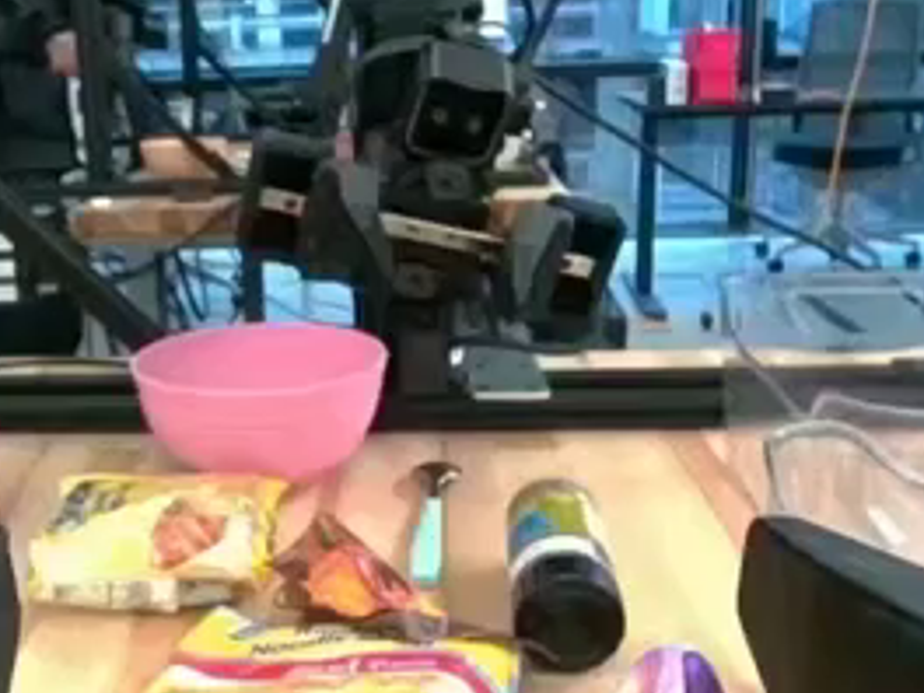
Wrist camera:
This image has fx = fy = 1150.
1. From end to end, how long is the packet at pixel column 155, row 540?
11.0cm
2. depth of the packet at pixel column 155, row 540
51.9cm
